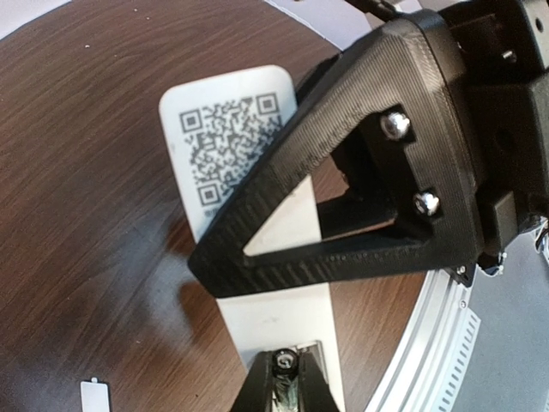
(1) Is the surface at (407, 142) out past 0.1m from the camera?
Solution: no
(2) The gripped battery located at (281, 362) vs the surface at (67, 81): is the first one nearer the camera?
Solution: yes
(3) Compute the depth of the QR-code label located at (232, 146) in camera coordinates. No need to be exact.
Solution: around 0.07m
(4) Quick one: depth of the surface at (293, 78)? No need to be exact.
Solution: around 0.38m
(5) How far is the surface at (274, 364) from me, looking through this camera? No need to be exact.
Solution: around 0.09m
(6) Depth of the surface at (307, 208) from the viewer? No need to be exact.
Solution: around 0.08m
